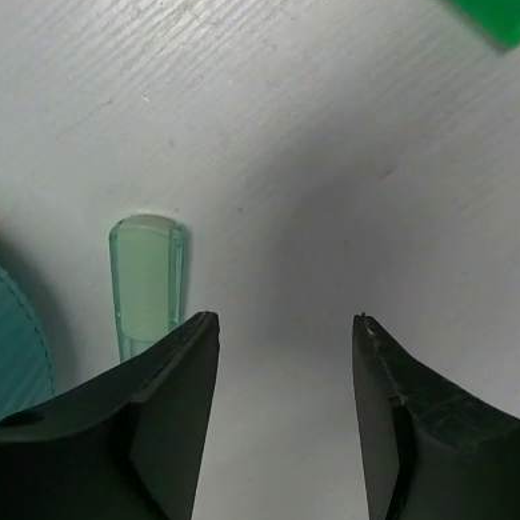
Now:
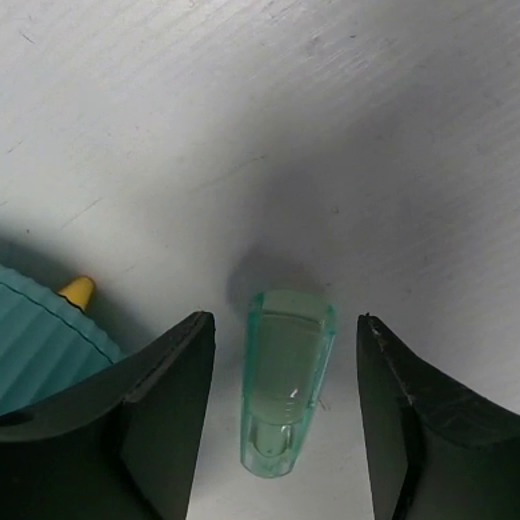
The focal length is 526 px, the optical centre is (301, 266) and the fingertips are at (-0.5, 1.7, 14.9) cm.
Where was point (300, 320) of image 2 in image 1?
[150, 236]
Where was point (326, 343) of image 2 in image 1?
[175, 255]
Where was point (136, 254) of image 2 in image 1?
[19, 194]
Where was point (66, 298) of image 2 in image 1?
out of view
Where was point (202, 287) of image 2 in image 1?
[76, 221]
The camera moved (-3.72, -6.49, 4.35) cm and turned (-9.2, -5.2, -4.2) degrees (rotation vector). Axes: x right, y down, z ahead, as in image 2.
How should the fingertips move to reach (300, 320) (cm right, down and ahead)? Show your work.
In image 1: (150, 236)
Lens distortion: small
Without the rotation = (150, 236) rotated by (9.2, 5.2, 4.2) degrees = (203, 142)
Shift in y = 142 − 320 = -178 px
Pixels from centre = 142 − 266 = -124 px
Depth = (focal length × move down − pixels from centre × move ahead) ÷ shift = (526 × (-6.49) − (-124) × 4.35) ÷ (-178) = (-3413.74 − (-539.4)) ÷ (-178) = -2874.34 ÷ (-178) = 16.1 cm
Right of the camera = (x − centre x) × depth ÷ focal length = (300 − 301) × 16.1 ÷ 526 = 0.0 cm
Down from the camera = (y − centre y) × depth ÷ focal length = (320 − 266) × 16.1 ÷ 526 = 1.7 cm
Offset = (right, down, depth) − fingertips = (0.0, 1.7, 16.1) − (-0.5, 1.7, 14.9) = (0.5, 0.0, 1.2) cm
If I closed now, would that point be between the fingertips? maybe
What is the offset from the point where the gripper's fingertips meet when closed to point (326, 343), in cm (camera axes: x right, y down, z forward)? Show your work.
In image 1: (175, 255)
Lens distortion: small
Without the rotation = (175, 255) rotated by (9.2, 5.2, 4.2) degrees = (227, 163)
Shift in y = 163 − 343 = -180 px
Pixels from centre = 163 − 266 = -103 px
Depth = (focal length × move down − pixels from centre × move ahead) ÷ shift = (526 × (-6.49) − (-103) × 4.35) ÷ (-180) = (-3413.74 − (-448.05)) ÷ (-180) = -2965.69 ÷ (-180) = 16.5 cm
Right of the camera = (x − centre x) × depth ÷ focal length = (326 − 301) × 16.5 ÷ 526 = 0.8 cm
Down from the camera = (y − centre y) × depth ÷ focal length = (343 − 266) × 16.5 ÷ 526 = 2.4 cm
Offset = (right, down, depth) − fingertips = (0.8, 2.4, 16.5) − (-0.5, 1.7, 14.9) = (1.3, 0.7, 1.6) cm
If I closed now, would that point be between the fingertips? maybe
